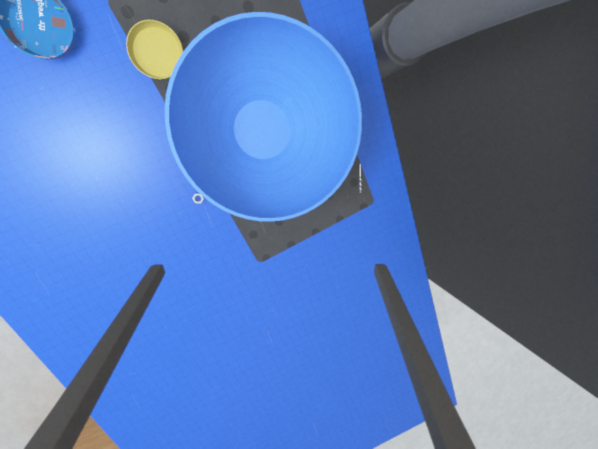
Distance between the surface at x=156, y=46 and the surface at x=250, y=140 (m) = 0.181
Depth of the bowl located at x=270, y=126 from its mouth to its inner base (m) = 0.112
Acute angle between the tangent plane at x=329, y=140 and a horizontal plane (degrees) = 56
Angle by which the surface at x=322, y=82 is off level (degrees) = 59
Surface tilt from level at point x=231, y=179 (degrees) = 50
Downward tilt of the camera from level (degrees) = 70
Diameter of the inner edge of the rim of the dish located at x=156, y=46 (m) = 0.070
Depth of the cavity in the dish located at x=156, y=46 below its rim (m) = 0.012
